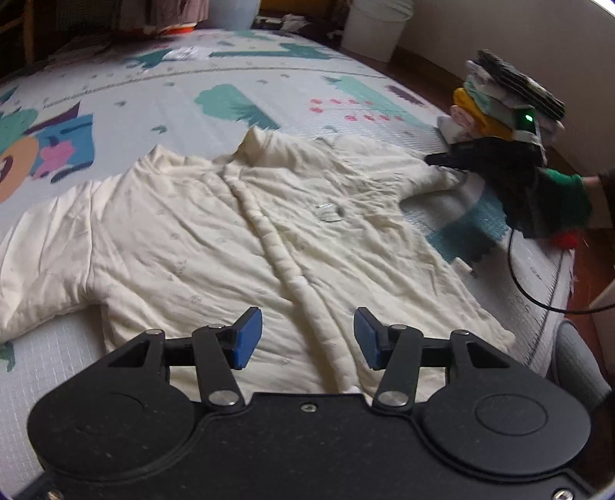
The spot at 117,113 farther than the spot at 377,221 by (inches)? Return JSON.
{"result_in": 3.6}
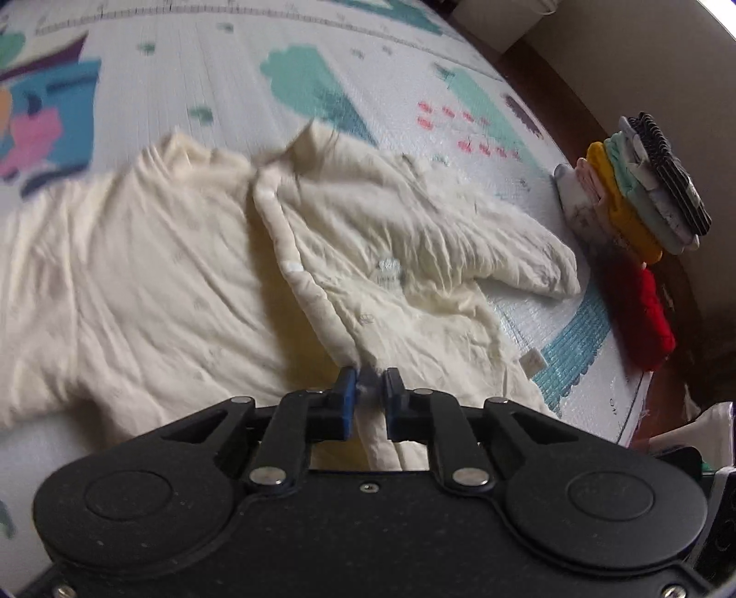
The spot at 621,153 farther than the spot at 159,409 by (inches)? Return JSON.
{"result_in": 10.7}
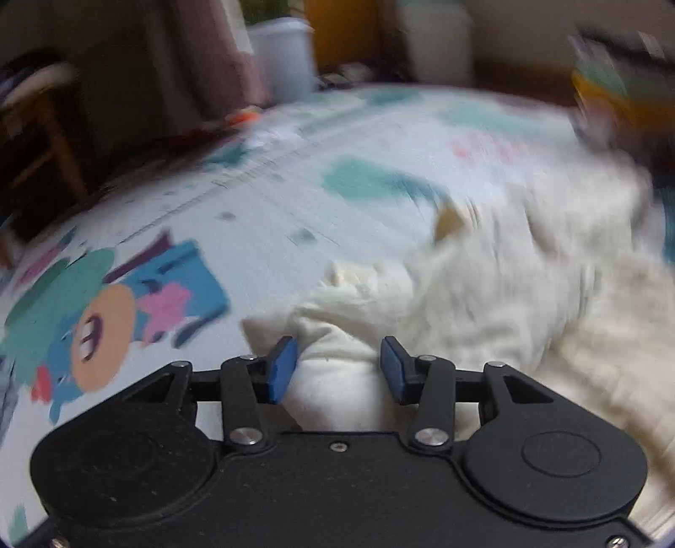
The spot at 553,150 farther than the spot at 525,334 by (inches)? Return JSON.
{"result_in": 11.9}
